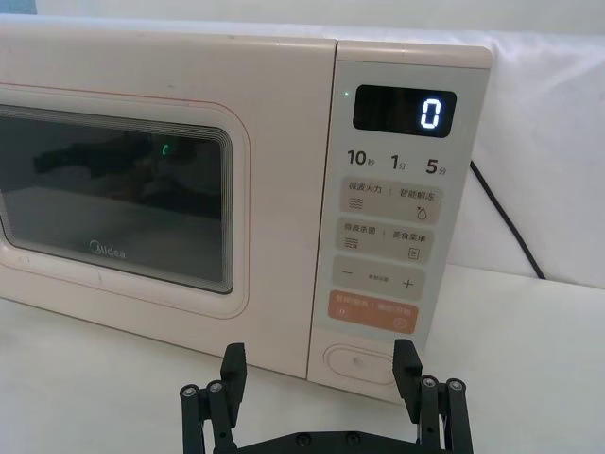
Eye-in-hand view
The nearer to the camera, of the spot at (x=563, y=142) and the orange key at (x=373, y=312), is the orange key at (x=373, y=312).
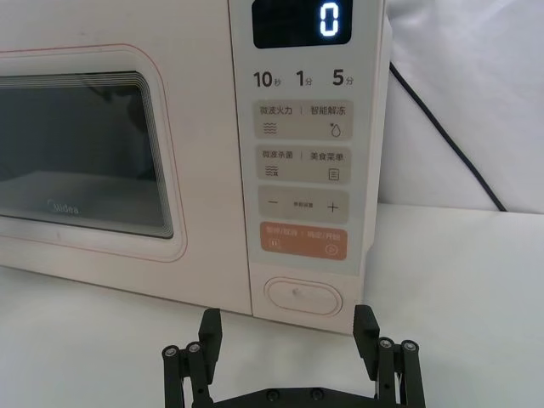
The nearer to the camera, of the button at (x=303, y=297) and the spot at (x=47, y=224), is the button at (x=303, y=297).
